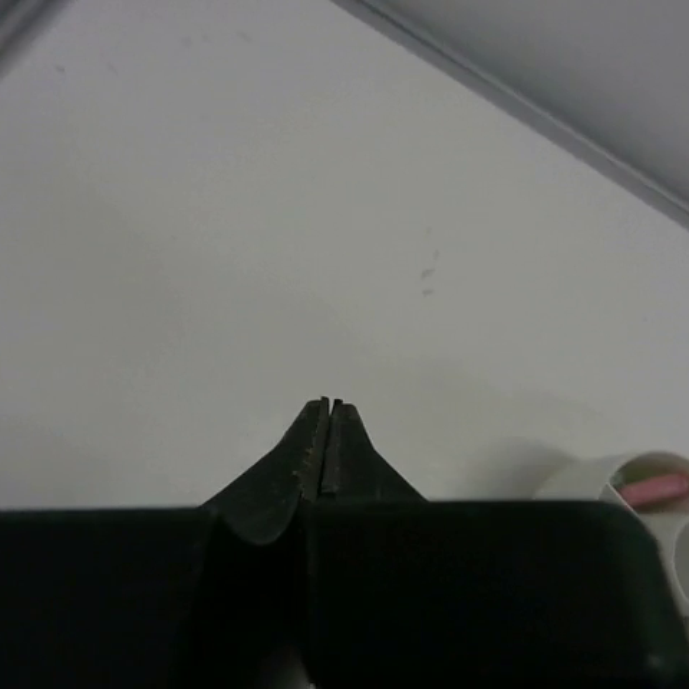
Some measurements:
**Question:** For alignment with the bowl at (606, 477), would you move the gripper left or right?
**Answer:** Right.

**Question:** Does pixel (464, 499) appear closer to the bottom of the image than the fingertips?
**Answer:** Yes.

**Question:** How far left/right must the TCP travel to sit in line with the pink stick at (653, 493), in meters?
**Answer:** Right by 0.213 m.

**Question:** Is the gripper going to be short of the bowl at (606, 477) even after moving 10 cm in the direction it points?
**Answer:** No.

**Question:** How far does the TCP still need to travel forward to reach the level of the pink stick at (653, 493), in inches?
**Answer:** Around 3.4 in.

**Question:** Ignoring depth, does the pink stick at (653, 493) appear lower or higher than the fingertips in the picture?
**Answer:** Lower.

